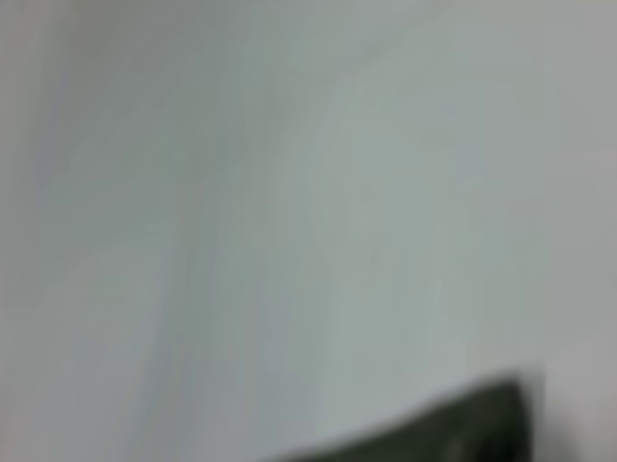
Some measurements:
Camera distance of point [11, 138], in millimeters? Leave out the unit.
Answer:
862
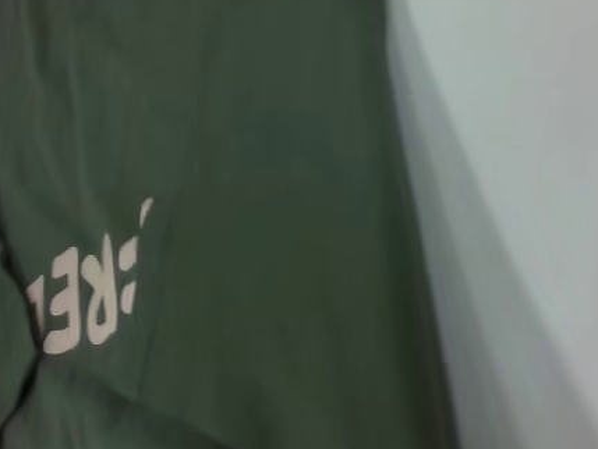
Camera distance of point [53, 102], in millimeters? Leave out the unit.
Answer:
490
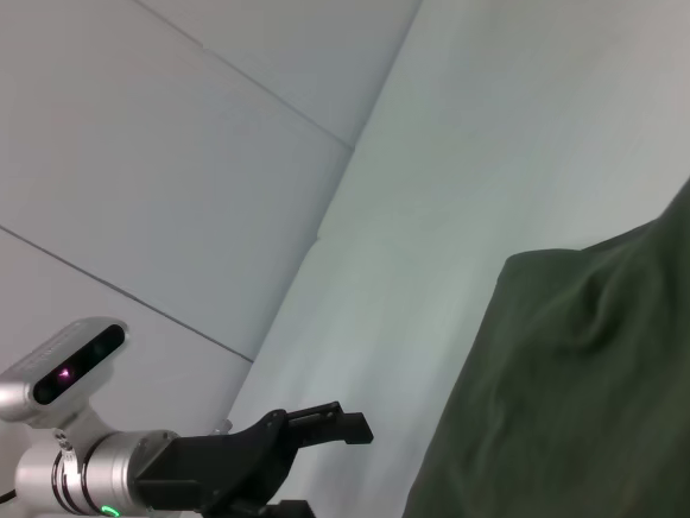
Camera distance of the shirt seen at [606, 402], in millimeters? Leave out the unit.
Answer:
306
